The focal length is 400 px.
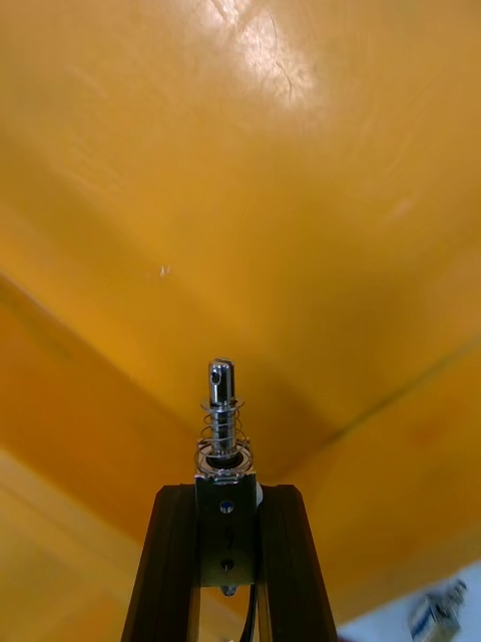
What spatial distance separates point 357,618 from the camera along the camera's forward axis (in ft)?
0.462

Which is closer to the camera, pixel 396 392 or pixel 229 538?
pixel 229 538

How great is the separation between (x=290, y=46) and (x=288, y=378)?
5.21 inches

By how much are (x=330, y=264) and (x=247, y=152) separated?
0.055 meters

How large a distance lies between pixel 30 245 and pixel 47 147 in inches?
1.67

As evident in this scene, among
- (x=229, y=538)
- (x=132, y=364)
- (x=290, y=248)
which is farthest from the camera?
(x=132, y=364)

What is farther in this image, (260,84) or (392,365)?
(392,365)

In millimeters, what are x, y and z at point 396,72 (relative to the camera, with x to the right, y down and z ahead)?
(57, -82, 133)

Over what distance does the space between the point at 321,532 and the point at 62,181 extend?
7.02 inches

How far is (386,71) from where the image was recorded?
0.439ft

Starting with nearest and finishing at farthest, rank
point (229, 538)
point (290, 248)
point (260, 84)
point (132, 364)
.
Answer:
point (229, 538) < point (260, 84) < point (290, 248) < point (132, 364)

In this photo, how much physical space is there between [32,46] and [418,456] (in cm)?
21.0

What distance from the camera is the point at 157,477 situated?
6.58 inches

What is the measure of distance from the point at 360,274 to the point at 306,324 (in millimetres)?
31

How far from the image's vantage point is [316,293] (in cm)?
16.7

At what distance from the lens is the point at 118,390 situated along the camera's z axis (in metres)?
0.186

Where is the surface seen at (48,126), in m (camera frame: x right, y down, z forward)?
(-0.071, -0.072, 0.152)

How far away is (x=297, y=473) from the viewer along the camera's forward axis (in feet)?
0.651

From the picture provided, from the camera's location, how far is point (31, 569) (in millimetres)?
260

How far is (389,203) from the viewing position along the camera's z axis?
150 mm

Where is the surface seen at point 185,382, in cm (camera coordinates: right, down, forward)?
(-2.2, 3.4, 19.1)

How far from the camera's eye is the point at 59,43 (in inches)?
5.53
